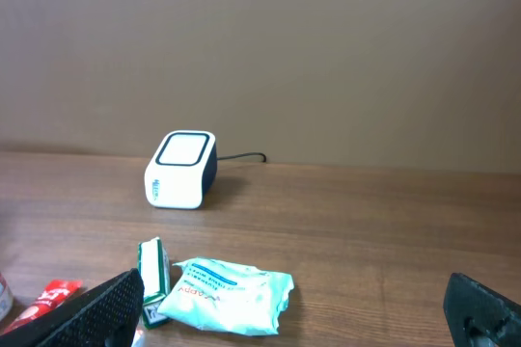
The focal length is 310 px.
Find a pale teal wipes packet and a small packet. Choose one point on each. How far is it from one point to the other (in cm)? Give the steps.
Pale teal wipes packet: at (227, 297), depth: about 28.7 cm
Small packet: at (60, 289), depth: about 31.6 cm
Gap across the image: about 17.7 cm
Depth gap = 31.6 - 28.7 = 2.9 cm
Straight-line distance = sqrt(gap across the image^2 + depth gap^2) = sqrt(17.7^2 + 2.9^2) = 17.9 cm
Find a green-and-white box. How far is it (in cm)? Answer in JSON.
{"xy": [152, 252], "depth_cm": 33.6}
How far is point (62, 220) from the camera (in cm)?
45.2
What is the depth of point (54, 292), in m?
0.312
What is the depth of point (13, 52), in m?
0.596
